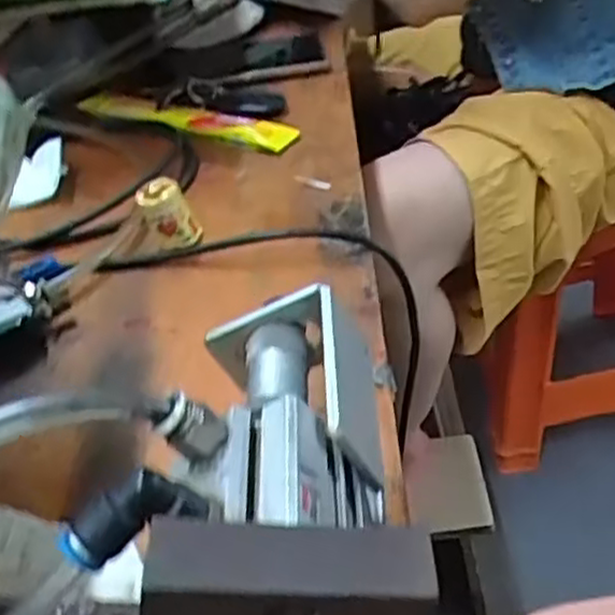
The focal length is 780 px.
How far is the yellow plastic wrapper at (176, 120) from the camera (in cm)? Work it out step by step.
Endpoints: (81, 102), (295, 142)
True size ≈ 17.3 cm
Size in the image = √((295 − 81)² + (142 − 102)²) = 218 px
Distance from the camera = focal length × true size / size in the image = 780 × 17.3 / 218 = 61.9 cm
